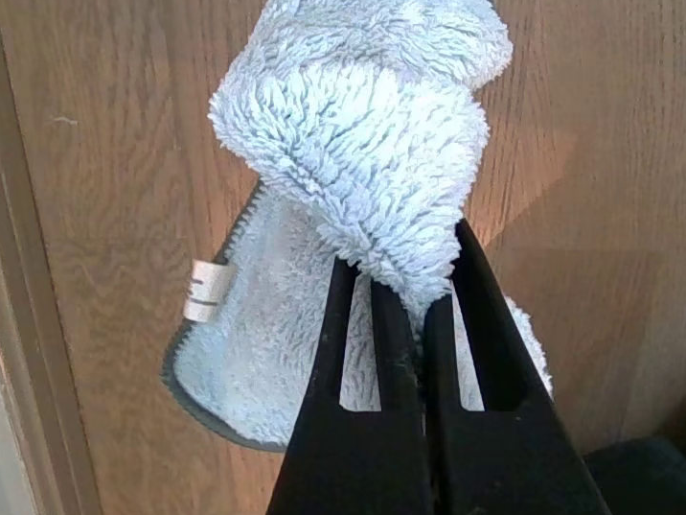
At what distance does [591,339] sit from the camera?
0.521m

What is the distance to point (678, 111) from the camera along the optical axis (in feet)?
1.443

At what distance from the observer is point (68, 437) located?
1.824ft

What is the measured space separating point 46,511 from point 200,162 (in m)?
0.333

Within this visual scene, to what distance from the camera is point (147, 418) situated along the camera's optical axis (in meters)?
0.570

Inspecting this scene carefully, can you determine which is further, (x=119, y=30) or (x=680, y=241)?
(x=680, y=241)

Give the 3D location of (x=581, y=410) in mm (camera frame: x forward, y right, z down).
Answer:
(553, 213, 137)

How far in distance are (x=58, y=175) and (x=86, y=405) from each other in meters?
0.219

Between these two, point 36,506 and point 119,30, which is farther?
point 36,506

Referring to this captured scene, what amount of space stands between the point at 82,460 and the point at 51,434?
0.207 feet

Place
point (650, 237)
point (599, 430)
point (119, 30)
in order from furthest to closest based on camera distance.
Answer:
point (599, 430) → point (650, 237) → point (119, 30)

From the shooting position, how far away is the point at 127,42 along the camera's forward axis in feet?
1.387

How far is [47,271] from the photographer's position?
50.3 centimetres

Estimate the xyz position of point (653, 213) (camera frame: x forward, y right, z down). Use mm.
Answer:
(472, 239, -34)

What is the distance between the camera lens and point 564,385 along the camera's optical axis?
545 mm

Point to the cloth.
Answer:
(361, 118)

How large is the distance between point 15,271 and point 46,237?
37mm

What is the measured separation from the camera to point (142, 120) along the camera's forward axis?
1.467 ft
